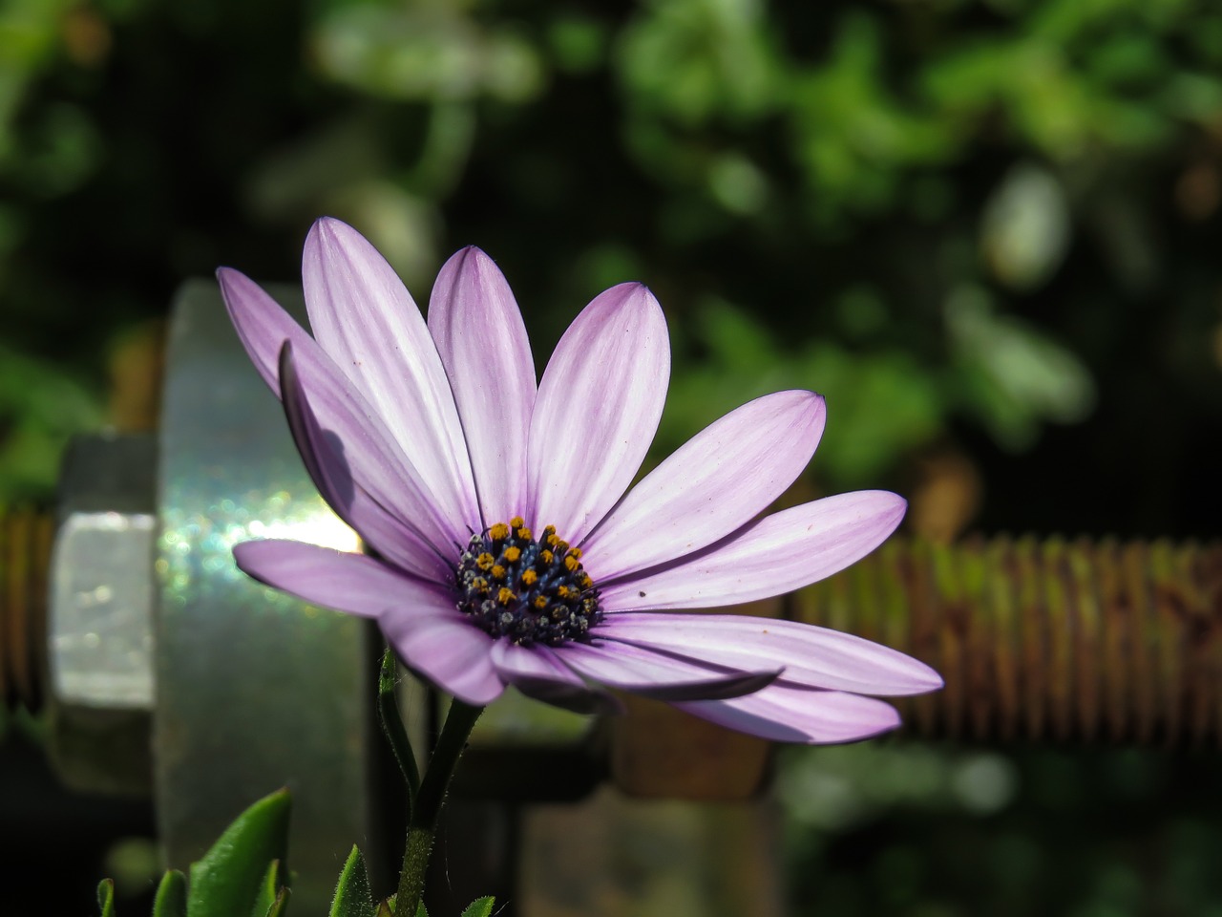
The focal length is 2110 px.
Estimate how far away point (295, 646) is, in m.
0.18
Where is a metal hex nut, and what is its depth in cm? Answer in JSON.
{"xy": [103, 615], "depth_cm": 20.0}
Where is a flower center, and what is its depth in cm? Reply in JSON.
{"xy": [527, 586], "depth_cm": 16.4}
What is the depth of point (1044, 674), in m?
0.24
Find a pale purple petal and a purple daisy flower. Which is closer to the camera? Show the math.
Pale purple petal: at (776, 650), depth ≈ 15.2 cm
Purple daisy flower: at (559, 502), depth ≈ 17.3 cm
Comparison: 15.2 < 17.3
Answer: pale purple petal
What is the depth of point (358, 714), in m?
0.18
